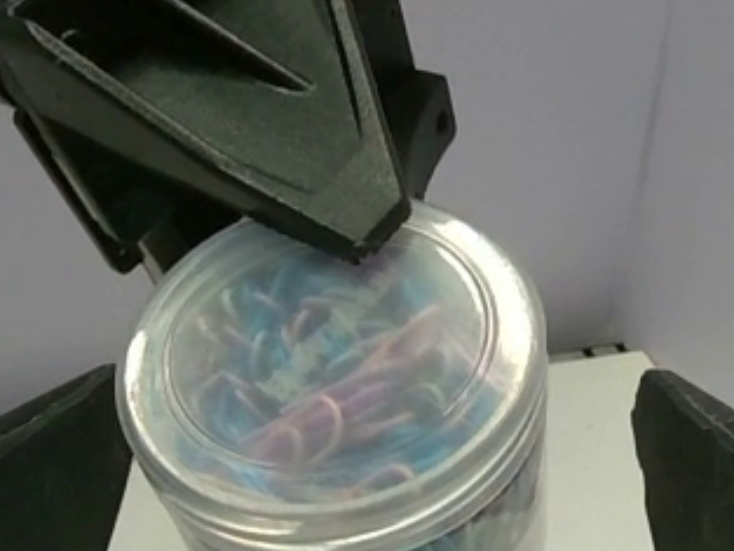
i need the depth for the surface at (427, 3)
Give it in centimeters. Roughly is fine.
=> 60 cm
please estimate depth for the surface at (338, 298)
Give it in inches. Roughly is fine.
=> 5 in
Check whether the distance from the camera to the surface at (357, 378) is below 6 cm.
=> no
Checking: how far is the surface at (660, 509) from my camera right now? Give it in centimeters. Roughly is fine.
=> 13 cm
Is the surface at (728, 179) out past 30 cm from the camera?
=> yes
